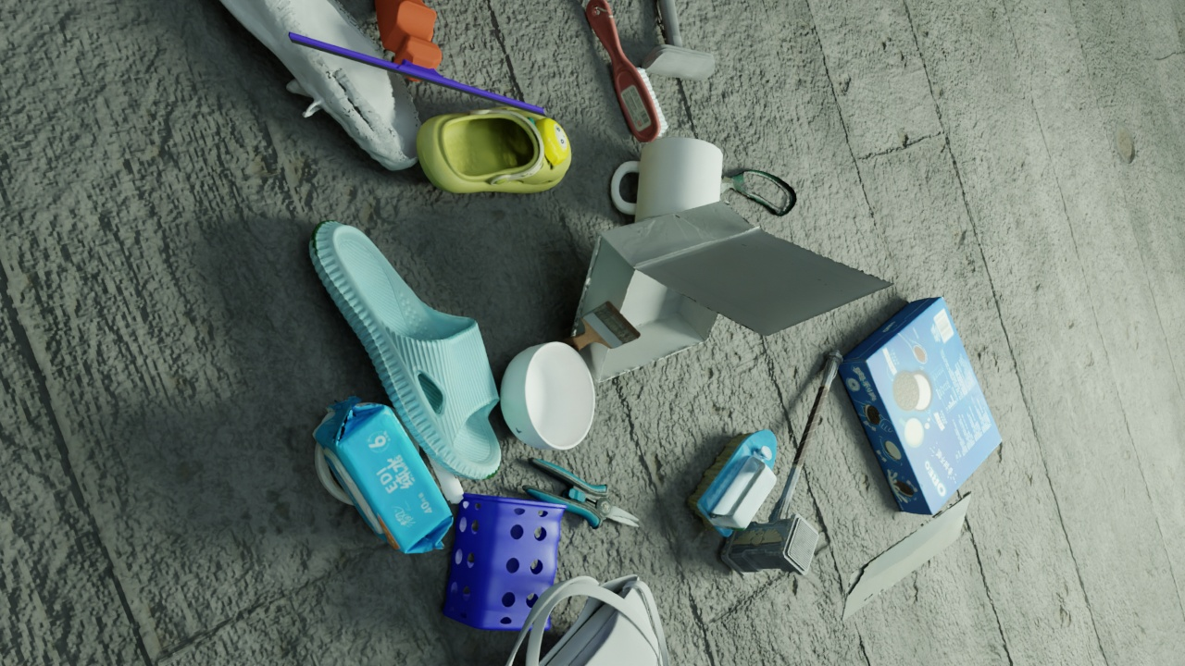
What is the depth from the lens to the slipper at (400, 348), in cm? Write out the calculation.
Edge pixels: (337, 222), (485, 479)
Physical span parallel to the image plane ≈ 26.5 cm
Apparent span = √((485 - 337)² + (479 - 222)²) = 297 px
Focal length ≈ 850 px
Depth = focal length × physical span / apparent span = 850 × 26.5 / 297 = 75.8 cm
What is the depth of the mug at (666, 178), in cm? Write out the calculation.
Edge pixels: (609, 188), (723, 163)
Physical span parallel to the image plane ≈ 13.0 cm
Apparent span = √((723 - 609)² + (188 - 163)²) = 117 px
Depth = focal length × physical span / apparent span = 850 × 13.0 / 117 = 94.4 cm
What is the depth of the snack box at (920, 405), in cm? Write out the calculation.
Edge pixels: (885, 321), (956, 490)
Physical span parallel to the image plane ≈ 25.0 cm
Apparent span = √((956 - 885)² + (490 - 321)²) = 183 px
Depth = focal length × physical span / apparent span = 850 × 25.0 / 183 = 116.1 cm
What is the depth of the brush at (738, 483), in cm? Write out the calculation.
Edge pixels: (774, 435), (705, 523)
Physical span parallel to the image plane ≈ 12.7 cm
Apparent span = √((774 - 705)² + (523 - 435)²) = 112 px
Depth = focal length × physical span / apparent span = 850 × 12.7 / 112 = 96.4 cm
